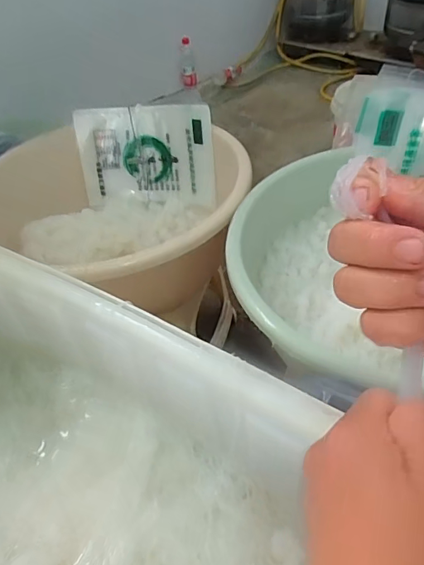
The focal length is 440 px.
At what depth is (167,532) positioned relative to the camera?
1.556 feet

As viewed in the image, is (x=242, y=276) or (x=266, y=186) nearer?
(x=242, y=276)

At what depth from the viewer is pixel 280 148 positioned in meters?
1.801

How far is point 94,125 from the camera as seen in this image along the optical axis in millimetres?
950

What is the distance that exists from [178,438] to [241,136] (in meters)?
1.480

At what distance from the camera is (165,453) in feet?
1.781

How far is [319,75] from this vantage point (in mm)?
2394

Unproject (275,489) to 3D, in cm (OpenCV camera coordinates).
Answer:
(7.2, 23.5, 48.1)

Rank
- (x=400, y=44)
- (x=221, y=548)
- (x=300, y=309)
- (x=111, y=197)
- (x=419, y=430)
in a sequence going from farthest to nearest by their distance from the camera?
(x=400, y=44)
(x=111, y=197)
(x=300, y=309)
(x=221, y=548)
(x=419, y=430)

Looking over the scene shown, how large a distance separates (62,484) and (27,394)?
17.1 centimetres

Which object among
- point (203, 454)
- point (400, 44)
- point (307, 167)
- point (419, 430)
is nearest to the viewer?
point (419, 430)

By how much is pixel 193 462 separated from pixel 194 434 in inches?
1.35

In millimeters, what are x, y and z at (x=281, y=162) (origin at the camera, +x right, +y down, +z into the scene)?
(281, -480, 1811)

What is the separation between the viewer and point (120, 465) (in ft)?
1.740

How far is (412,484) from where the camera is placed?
0.484ft

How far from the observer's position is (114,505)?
0.497 metres

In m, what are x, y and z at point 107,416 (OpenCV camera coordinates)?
(-0.136, 0.176, 0.572)

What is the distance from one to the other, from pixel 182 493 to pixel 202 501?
0.027m

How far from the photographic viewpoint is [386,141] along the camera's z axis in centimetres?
72.1

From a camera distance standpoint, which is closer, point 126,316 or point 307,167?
point 126,316

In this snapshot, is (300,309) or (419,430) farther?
(300,309)

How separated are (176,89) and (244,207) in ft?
6.566

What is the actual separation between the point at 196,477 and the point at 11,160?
854mm
